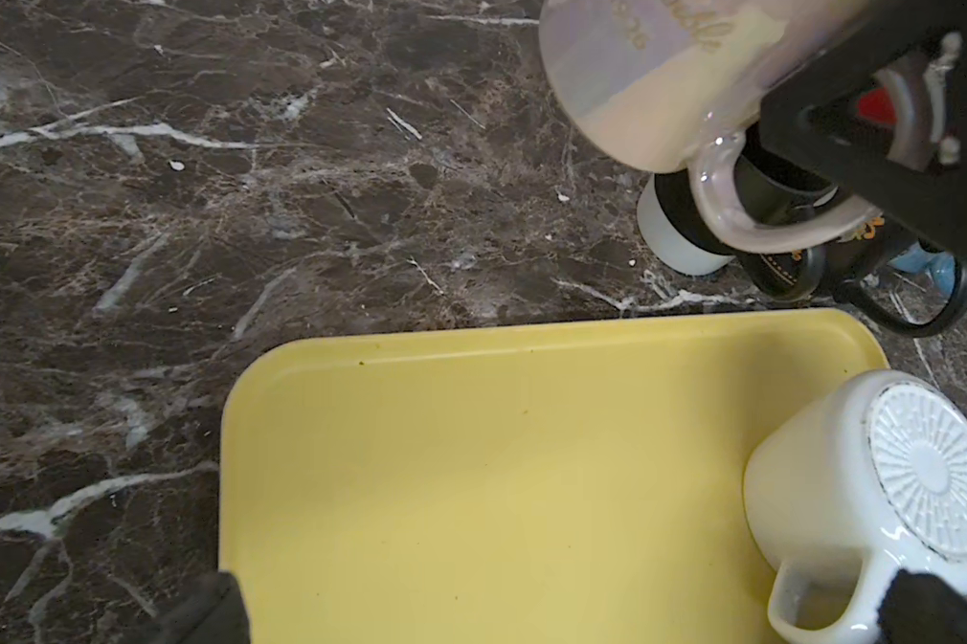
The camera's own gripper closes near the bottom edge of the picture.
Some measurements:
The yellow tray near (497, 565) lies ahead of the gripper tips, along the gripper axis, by 5.2 in.
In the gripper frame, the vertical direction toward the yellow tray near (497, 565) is down.
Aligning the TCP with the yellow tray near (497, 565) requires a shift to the left.
